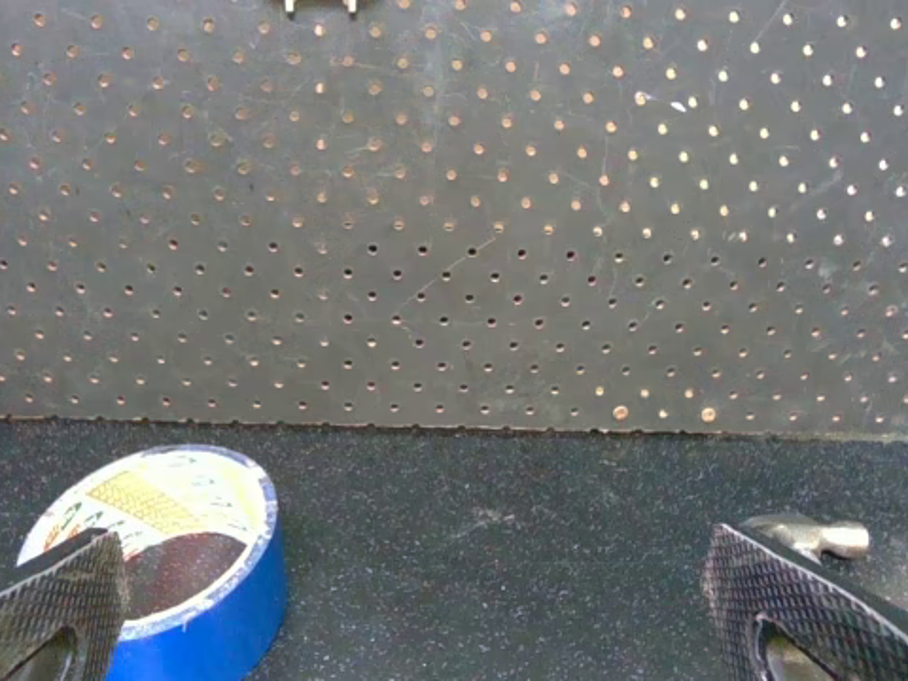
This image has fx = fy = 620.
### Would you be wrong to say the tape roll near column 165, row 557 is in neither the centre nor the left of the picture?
Yes

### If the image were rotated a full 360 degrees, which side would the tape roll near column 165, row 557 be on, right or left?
Left

